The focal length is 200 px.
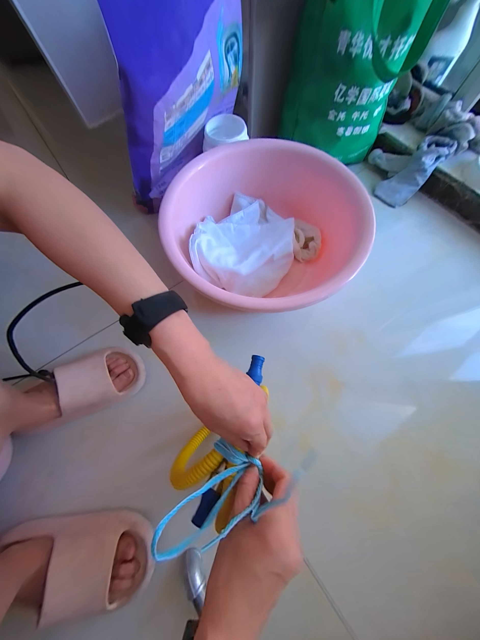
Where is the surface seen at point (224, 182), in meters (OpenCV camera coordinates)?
(-0.038, -0.329, 0.485)

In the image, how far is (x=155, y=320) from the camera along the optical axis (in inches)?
6.93

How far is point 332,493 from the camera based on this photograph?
1.291 feet

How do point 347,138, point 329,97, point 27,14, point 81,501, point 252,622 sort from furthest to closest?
1. point 347,138
2. point 329,97
3. point 81,501
4. point 27,14
5. point 252,622

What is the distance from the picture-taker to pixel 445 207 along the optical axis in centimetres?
55.0

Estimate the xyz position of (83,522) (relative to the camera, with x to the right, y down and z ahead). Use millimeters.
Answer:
(-253, 327, 329)

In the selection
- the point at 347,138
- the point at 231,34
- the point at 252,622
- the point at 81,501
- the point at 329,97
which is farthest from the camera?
the point at 347,138

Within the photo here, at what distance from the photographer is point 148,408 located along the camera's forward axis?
1.456ft

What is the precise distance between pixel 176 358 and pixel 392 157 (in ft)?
2.569

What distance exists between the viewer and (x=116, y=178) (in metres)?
0.628

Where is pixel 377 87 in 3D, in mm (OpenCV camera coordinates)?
(273, -461, 403)

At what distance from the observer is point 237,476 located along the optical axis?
226 millimetres

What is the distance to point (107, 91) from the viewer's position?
0.884 feet

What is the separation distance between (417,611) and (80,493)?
0.580 metres

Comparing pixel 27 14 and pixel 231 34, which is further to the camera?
pixel 231 34

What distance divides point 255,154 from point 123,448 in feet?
2.247

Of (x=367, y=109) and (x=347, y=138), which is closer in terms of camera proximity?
(x=367, y=109)

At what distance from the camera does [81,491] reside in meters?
0.372

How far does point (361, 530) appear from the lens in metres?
0.350

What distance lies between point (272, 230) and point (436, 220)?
0.470 metres

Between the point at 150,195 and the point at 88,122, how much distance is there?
149 mm

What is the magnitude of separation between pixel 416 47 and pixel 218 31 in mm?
331

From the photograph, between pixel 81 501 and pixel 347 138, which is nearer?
pixel 81 501
